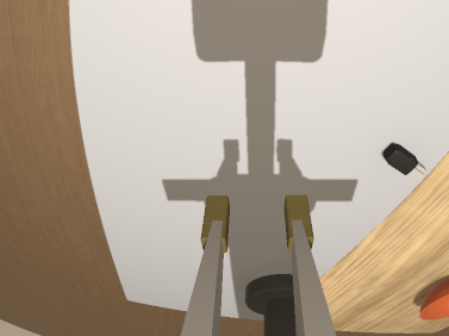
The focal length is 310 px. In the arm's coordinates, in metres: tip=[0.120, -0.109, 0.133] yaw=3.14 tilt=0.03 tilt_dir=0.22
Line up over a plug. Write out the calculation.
Plug: at (404, 161)
Where the gripper would land: (259, 105)
Error right in the picture ≈ 0.107 m
Error up in the picture ≈ -0.035 m
Picture right, in the arm's axes = (cos(yaw), sin(yaw)) = (cos(3.14), sin(3.14)) = (-1.000, 0.002)
Picture up, in the arm's axes = (-sin(yaw), cos(yaw)) = (-0.002, -1.000)
Move = error right × picture right + error up × picture up = 0.107 × (-1.000, 0.002) + (-0.035) × (-0.002, -1.000) = (-0.107, 0.035) m
Target = tip + move = (0.120, -0.109) + (-0.107, 0.035) = (0.013, -0.074) m
Length of the move = √((-0.107)² + 0.035²) = 0.113 m
Lined up to begin with (within 0.02 m)? 0.113 ≥ 0.02, so no
